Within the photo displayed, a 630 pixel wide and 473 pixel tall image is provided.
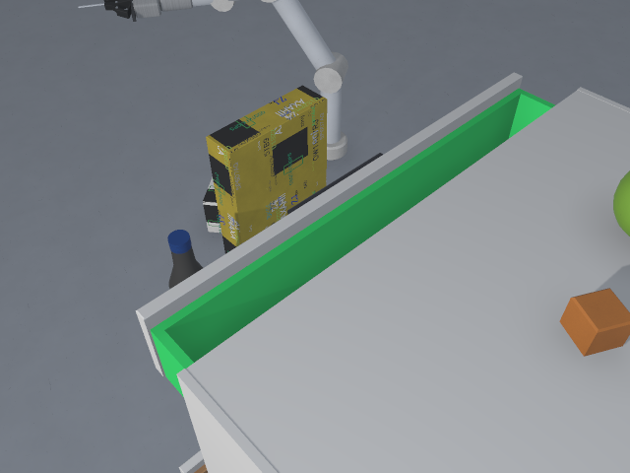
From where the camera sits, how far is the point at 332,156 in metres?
1.289

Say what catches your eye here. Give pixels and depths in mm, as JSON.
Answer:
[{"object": "cube", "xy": [598, 321], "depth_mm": 400}, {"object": "box", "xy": [268, 163], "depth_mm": 919}]

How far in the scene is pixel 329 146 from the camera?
1278mm

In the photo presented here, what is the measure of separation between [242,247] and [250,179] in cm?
42.1

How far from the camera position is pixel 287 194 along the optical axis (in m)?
0.999

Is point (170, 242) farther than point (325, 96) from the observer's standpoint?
No

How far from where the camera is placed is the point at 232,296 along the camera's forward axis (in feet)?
1.647

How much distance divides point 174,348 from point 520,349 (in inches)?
9.76

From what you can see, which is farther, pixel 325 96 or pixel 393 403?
pixel 325 96

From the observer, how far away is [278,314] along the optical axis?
443mm

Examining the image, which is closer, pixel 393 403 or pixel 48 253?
pixel 393 403

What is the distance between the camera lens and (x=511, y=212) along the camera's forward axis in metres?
0.516

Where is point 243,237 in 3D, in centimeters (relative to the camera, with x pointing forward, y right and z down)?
(97.4, -11.5, 0.2)

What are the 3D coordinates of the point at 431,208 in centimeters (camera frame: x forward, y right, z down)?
(52.0, 9.9, -2.4)

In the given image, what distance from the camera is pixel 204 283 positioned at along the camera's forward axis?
0.479 m

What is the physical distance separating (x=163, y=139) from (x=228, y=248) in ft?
1.472

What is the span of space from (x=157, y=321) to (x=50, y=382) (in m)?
0.570

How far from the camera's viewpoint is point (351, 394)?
398mm
